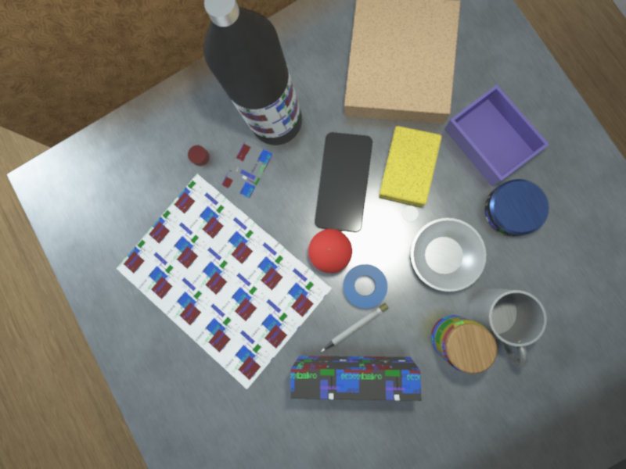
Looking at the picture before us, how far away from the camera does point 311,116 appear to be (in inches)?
28.03

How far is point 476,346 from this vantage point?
552mm

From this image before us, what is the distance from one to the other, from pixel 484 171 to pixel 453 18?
0.243 metres

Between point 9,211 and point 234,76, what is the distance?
156.8 centimetres

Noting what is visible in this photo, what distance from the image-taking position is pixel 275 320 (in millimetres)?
684

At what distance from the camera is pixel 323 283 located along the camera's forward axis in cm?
68.3

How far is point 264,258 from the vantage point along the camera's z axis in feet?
2.282

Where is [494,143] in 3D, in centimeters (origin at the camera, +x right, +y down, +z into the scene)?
(28.8, -14.5, 67.7)

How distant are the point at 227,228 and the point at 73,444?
131.4cm

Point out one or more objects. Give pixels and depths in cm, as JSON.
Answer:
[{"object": "bottle", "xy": [252, 70], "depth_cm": 47.2}, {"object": "cap", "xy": [198, 155], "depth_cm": 70.4}, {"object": "sponge", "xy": [410, 166], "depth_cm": 65.0}, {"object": "jar", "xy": [464, 344], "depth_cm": 55.3}]

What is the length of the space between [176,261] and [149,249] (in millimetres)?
51

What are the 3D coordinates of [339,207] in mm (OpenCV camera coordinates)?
(42, -43, 684)

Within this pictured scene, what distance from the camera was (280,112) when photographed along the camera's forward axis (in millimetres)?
595

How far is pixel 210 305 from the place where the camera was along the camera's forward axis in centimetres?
69.6

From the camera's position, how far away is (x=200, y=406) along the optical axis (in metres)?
0.682

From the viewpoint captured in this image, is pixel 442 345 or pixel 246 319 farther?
pixel 246 319

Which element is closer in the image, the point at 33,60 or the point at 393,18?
the point at 393,18

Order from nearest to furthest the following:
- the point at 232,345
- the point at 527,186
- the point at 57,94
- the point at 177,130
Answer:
the point at 527,186
the point at 232,345
the point at 177,130
the point at 57,94
